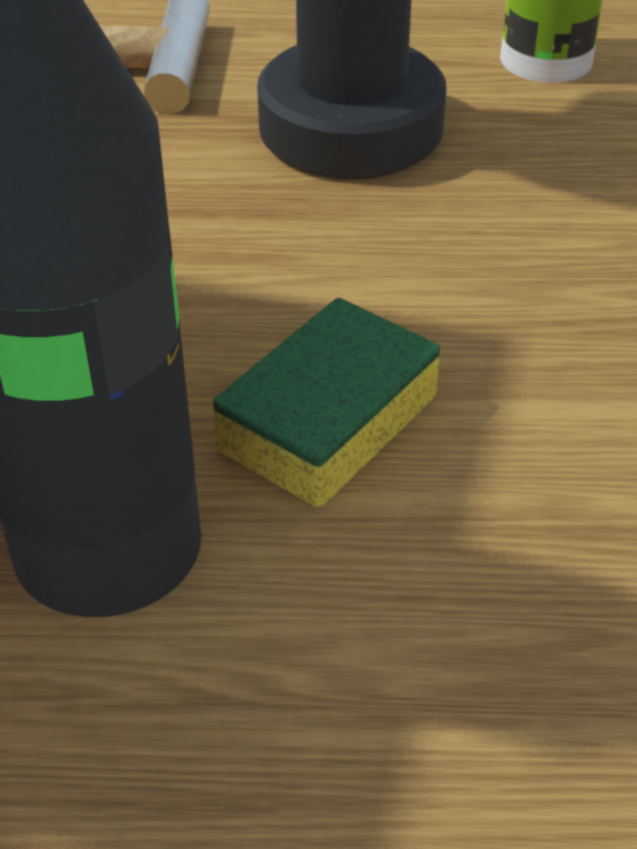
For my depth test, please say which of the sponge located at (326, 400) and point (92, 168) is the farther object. the sponge located at (326, 400)
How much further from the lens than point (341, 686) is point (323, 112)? 219 mm
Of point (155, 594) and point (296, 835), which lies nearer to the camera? point (296, 835)
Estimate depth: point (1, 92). 335 mm
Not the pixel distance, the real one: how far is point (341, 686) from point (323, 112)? 342 mm
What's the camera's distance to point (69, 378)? 391 mm
